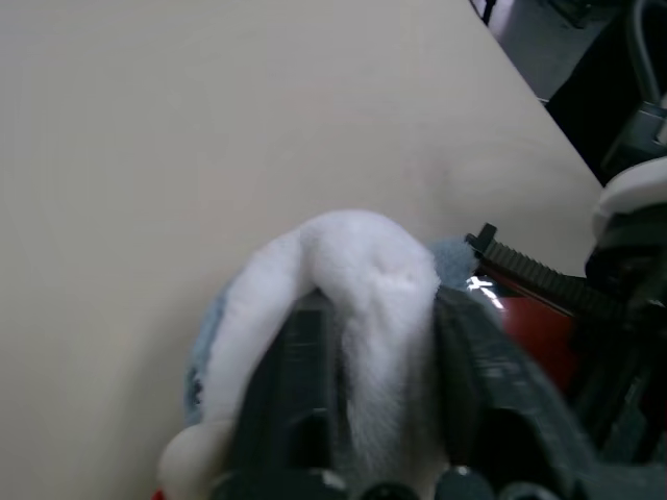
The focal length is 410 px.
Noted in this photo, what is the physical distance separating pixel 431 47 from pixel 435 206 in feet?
0.570

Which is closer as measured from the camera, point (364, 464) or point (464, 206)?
point (364, 464)

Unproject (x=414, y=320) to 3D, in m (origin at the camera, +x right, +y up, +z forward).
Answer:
(0.016, -0.013, 0.081)

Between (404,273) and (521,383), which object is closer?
(521,383)

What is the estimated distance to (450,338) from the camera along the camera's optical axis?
0.073 meters

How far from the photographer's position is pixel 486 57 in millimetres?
319

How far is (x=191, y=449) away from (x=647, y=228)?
0.419 feet

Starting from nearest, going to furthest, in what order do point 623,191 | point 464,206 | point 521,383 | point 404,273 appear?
point 521,383, point 404,273, point 623,191, point 464,206

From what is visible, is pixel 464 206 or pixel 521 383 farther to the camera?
pixel 464 206

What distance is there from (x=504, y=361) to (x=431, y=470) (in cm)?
2.5

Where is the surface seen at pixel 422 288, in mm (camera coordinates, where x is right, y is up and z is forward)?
(18, -7, 85)

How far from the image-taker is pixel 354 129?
24.4 cm

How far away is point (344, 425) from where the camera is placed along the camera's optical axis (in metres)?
0.074

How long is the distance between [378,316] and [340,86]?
226 millimetres

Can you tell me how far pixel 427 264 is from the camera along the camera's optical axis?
0.297 feet

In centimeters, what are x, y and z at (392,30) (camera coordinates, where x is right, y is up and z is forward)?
(4.7, 17.9, 32.8)

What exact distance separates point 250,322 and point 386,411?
37mm

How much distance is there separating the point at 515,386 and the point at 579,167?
0.777 feet

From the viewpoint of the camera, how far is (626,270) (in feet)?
0.379

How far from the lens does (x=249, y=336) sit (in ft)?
0.302

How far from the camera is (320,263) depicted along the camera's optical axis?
0.093 meters

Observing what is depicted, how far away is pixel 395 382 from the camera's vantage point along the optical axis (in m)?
0.075

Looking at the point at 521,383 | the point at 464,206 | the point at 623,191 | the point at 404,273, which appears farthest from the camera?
the point at 464,206
